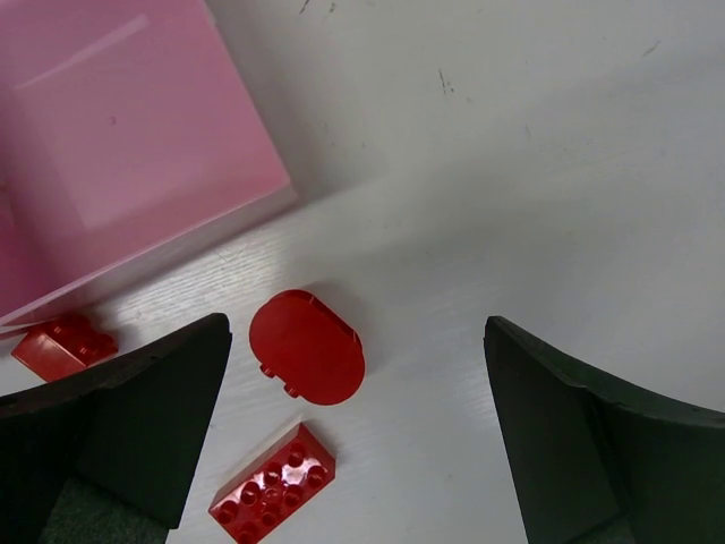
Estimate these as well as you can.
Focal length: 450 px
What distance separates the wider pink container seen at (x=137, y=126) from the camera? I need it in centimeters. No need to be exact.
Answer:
It's 23 cm away.
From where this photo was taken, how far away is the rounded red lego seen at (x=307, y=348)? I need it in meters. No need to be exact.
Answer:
0.22 m from the camera.
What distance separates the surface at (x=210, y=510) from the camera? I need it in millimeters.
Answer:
Roughly 234 mm.
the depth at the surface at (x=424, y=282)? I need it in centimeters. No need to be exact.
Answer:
25 cm.
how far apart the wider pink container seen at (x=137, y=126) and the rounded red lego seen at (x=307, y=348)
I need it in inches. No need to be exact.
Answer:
Somewhere around 6 in.
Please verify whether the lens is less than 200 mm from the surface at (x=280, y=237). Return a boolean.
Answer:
False
